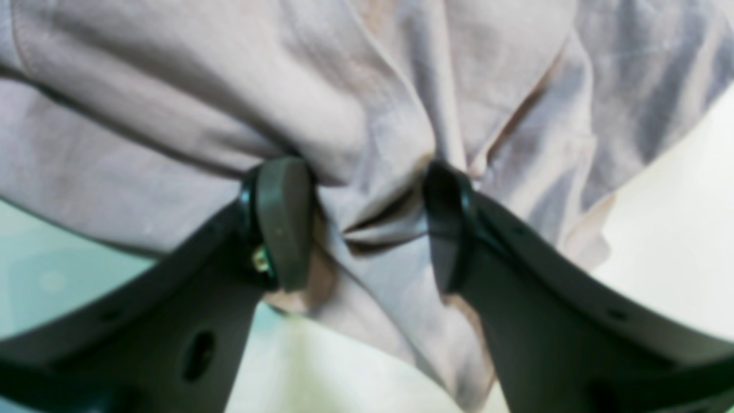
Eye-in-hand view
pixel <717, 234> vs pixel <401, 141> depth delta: 0.028m
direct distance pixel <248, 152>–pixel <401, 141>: 0.051m
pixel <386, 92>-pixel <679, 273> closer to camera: pixel <386, 92>
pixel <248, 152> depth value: 0.105m
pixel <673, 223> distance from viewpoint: 0.123m
